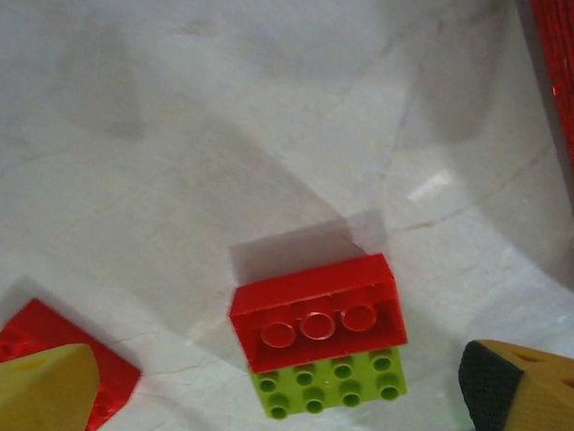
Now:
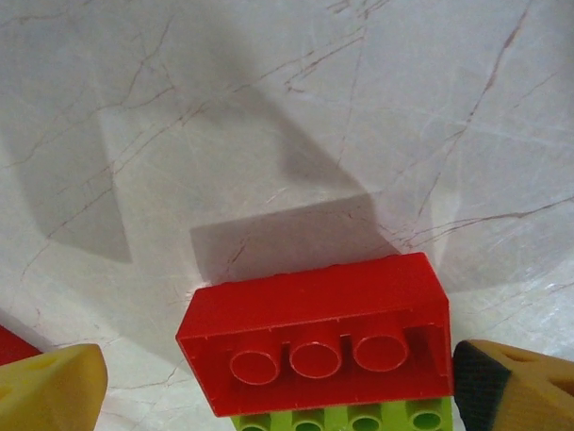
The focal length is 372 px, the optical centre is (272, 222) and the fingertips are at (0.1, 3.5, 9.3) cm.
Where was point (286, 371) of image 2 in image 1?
[298, 337]
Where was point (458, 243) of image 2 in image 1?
[395, 246]
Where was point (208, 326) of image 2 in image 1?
[250, 305]
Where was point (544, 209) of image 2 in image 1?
[441, 220]
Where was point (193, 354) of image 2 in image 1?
[239, 327]
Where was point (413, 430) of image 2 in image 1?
[377, 375]
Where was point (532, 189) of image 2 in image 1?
[431, 208]
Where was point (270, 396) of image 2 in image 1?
[288, 356]
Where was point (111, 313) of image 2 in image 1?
[162, 312]
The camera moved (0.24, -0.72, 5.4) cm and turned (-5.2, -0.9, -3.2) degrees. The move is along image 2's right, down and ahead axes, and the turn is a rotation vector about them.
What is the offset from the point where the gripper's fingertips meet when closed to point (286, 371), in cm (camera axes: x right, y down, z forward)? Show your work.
Same point in image 1: (298, 337)
Lens distortion: small
Corrected for the turn = (298, 337) rotated by (5.2, 0.9, 3.2) degrees = (298, 302)
Parallax in y = 302 − 371 = -69 px
Pixels from centre = 302 − 222 = 80 px
Depth = (focal length × move down − pixels from centre × move ahead) / parallax = (372 × (-0.72) − 80 × 5.4) / (-69) = (-267.84 − 432) / (-69) = -699.84 / (-69) = 10.1 cm
Right of the camera = (x − centre x) × depth / focal length = (286 − 272) × 10.1 / 372 = 0.4 cm
Down from the camera = (y − centre y) × depth / focal length = (371 − 222) × 10.1 / 372 = 4.0 cm
From the fingertips = (right, down, depth) − fingertips = (0.4, 4.0, 10.1) − (0.1, 3.5, 9.3) = (0.3, 0.5, 0.8) cm
Between the fingers? yes
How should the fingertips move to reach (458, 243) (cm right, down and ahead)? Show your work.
Same point in image 1: (395, 246)
Lens distortion: small
Corrected for the turn = (395, 246) rotated by (5.2, 0.9, 3.2) degrees = (401, 219)
Parallax in x = 401 − 458 = -57 px
Pixels from centre = 401 − 272 = 129 px
Depth = (focal length × move right − pixels from centre × move ahead) / parallax = (372 × 0.24 − 129 × 5.4) / (-57) = (89.28 − 696.6) / (-57) = -607.32 / (-57) = 10.7 cm
Right of the camera = (x − centre x) × depth / focal length = (458 − 272) × 10.7 / 372 = 5.3 cm
Down from the camera = (y − centre y) × depth / focal length = (243 − 222) × 10.7 / 372 = 0.6 cm
From the fingertips = (right, down, depth) − fingertips = (5.3, 0.6, 10.7) − (0.1, 3.5, 9.3) = (5.2, -2.9, 1.4) cm
Between the fingers? no
